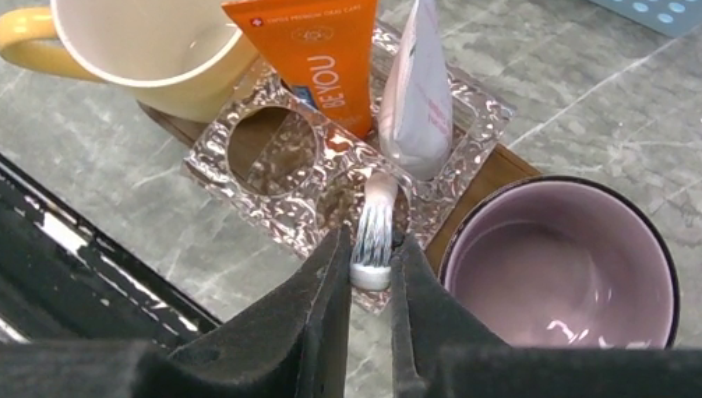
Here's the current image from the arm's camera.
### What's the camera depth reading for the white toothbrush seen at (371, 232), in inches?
Roughly 5.4 inches.

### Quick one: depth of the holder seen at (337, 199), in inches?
9.5 inches from the camera.

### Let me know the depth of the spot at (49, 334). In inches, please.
It's 14.0 inches away.

